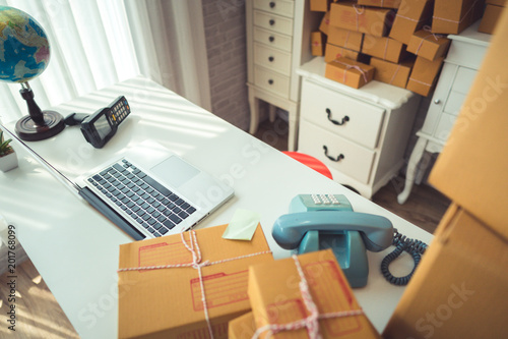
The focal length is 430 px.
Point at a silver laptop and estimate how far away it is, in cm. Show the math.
Location: (153, 191)
Edge pixels: (76, 183), (229, 198)
Size in pixels = √((229 − 76)² + (198 − 183)²) = 154 px
Real size ≈ 29.2 cm
Distance = focal length × real size ÷ size in pixels = 430 × 29.2 ÷ 154 = 81.5 cm
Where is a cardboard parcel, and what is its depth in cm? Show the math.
Location: (183, 284)
Edge pixels: (118, 311), (270, 253)
Size in pixels = √((270 − 118)² + (311 − 253)²) = 163 px
Real size ≈ 23.4 cm
Distance = focal length × real size ÷ size in pixels = 430 × 23.4 ÷ 163 = 61.7 cm
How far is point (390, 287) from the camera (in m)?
0.678
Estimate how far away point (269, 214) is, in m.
0.794
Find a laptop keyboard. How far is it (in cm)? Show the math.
Location: (141, 198)
Edge pixels: (100, 172), (181, 221)
Size in pixels = √((181 − 100)² + (221 − 172)²) = 95 px
Real size ≈ 17.7 cm
Distance = focal length × real size ÷ size in pixels = 430 × 17.7 ÷ 95 = 80.1 cm
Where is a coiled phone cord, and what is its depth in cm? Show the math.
Location: (397, 251)
Edge pixels: (390, 282), (410, 239)
Size in pixels = √((410 − 390)² + (282 − 239)²) = 47 px
Real size ≈ 7.8 cm
Distance = focal length × real size ÷ size in pixels = 430 × 7.8 ÷ 47 = 71.4 cm
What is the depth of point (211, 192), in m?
0.822
